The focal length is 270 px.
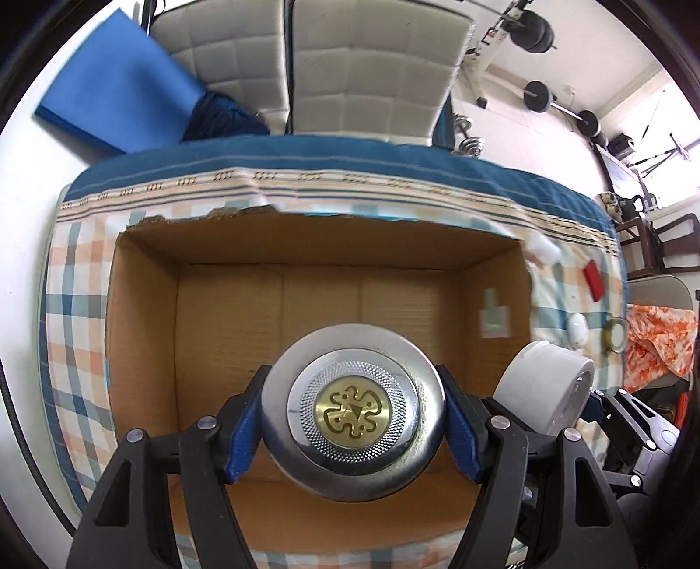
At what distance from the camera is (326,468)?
0.259ft

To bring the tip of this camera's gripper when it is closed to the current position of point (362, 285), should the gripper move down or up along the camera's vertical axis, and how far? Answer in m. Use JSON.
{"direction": "up", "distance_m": 0.048}

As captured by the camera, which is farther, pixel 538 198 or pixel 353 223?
pixel 538 198

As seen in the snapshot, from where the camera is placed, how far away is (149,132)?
0.401m

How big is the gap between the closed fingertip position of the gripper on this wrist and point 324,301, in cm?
14.9

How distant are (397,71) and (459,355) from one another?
0.618 meters

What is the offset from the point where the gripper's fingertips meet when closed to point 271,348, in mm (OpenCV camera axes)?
(-80, 16, 130)

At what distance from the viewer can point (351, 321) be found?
0.899 ft

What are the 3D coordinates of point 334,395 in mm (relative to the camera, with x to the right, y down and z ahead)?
(-6, 33, 87)

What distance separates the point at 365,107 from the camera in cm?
57.0

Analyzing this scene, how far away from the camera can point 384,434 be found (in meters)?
0.081

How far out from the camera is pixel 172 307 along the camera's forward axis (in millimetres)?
240

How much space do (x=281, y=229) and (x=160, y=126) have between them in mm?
598

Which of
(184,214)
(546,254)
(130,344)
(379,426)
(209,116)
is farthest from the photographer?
(209,116)

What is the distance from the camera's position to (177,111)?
0.453 metres

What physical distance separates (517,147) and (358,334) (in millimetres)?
1873

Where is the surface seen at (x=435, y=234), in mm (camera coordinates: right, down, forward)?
(66, -50, 201)

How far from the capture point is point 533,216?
319 mm

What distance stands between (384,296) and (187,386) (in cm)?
23.8

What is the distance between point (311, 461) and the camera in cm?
8.0

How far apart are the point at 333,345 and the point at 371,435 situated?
0.114 ft

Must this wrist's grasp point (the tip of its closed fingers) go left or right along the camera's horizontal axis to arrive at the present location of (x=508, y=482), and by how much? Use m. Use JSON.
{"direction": "right", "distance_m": 0.040}

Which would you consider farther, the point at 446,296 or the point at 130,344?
the point at 446,296

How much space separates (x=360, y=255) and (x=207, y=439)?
209 mm

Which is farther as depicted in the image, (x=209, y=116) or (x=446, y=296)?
(x=209, y=116)

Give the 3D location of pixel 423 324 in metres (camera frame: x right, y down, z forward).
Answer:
(0.077, 0.029, 0.284)

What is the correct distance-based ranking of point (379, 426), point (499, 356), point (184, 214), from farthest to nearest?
point (184, 214)
point (499, 356)
point (379, 426)
